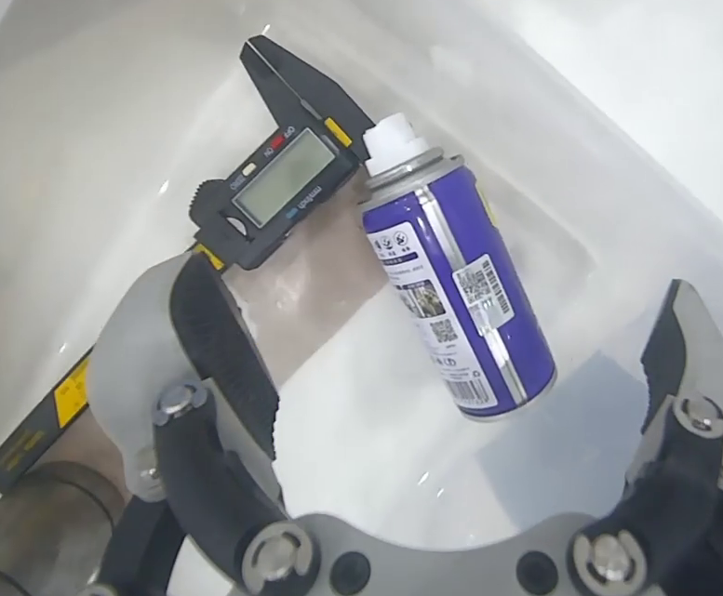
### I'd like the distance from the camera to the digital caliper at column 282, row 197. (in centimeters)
17.2 cm

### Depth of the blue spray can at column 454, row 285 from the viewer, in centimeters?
14.6 cm

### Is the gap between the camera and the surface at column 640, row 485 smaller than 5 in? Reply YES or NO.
YES

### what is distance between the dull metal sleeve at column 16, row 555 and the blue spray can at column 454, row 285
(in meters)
0.187 m

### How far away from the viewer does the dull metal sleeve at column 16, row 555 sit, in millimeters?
182 mm

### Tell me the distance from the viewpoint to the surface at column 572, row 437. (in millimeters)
212 mm

